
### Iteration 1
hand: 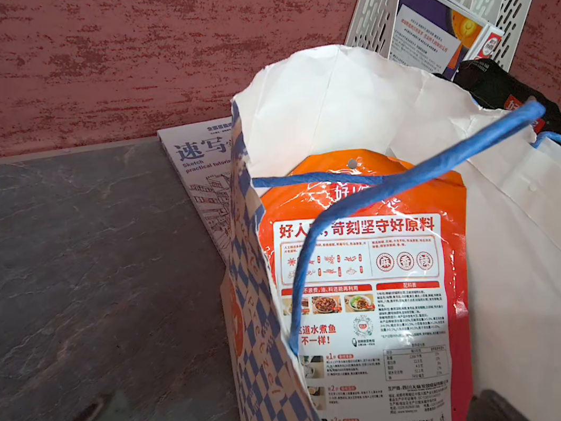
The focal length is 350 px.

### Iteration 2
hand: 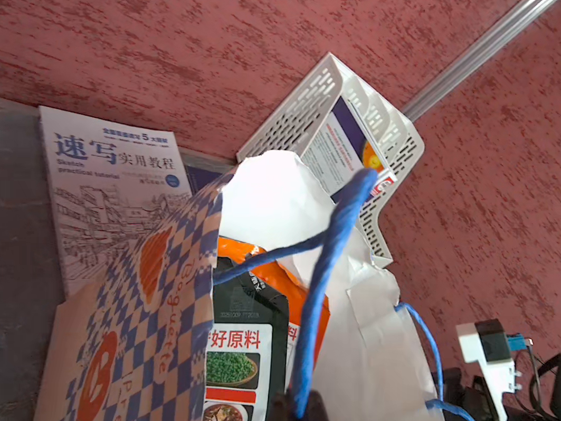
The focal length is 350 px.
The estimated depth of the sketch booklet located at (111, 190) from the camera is 485mm.
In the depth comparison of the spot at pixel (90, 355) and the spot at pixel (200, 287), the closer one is the spot at pixel (200, 287).
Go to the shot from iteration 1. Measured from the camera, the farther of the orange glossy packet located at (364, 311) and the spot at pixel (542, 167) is the orange glossy packet located at (364, 311).
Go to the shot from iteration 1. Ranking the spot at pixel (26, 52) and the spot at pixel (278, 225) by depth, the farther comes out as the spot at pixel (26, 52).
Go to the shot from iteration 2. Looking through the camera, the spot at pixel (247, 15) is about 510mm away.
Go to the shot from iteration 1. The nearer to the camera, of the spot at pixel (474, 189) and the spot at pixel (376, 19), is the spot at pixel (474, 189).
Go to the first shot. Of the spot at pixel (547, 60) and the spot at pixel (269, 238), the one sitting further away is the spot at pixel (547, 60).
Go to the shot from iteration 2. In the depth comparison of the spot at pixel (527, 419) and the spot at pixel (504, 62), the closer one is the spot at pixel (527, 419).
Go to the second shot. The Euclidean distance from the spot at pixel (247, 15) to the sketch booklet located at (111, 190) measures 297mm.
